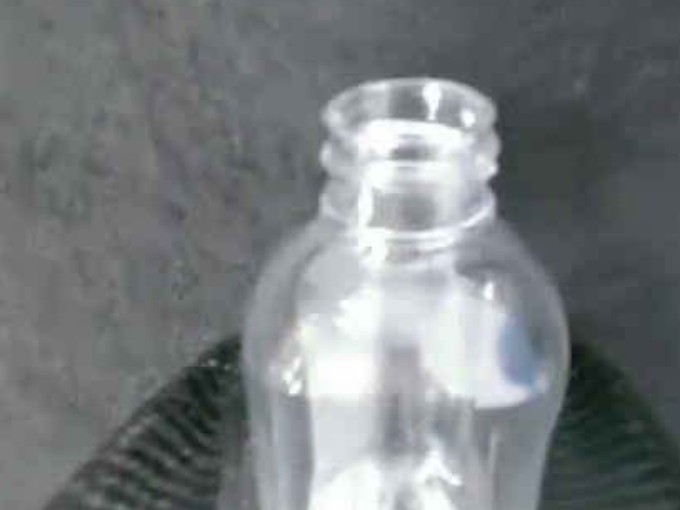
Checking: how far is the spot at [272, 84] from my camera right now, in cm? About 11 centimetres.
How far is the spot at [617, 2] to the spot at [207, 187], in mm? About 66 millimetres.
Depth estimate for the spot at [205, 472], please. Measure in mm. About 100 millimetres.
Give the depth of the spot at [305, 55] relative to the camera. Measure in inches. About 4 inches.
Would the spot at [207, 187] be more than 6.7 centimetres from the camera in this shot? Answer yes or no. Yes.
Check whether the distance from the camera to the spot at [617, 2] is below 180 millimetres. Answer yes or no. Yes.
